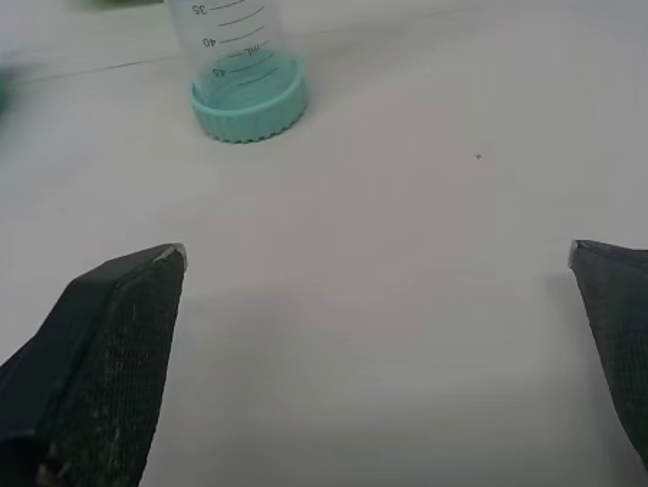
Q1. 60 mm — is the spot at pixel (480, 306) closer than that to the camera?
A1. no

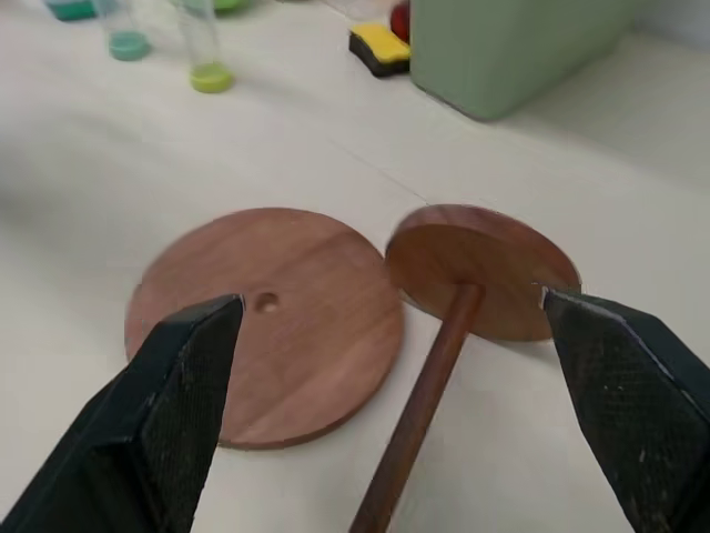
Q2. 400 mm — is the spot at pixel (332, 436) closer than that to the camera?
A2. yes

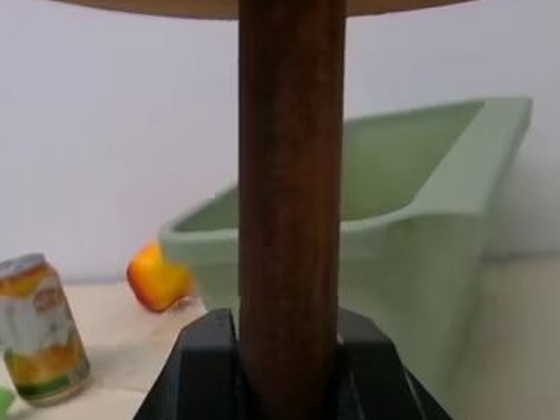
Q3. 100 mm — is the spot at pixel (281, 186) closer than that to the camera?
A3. yes

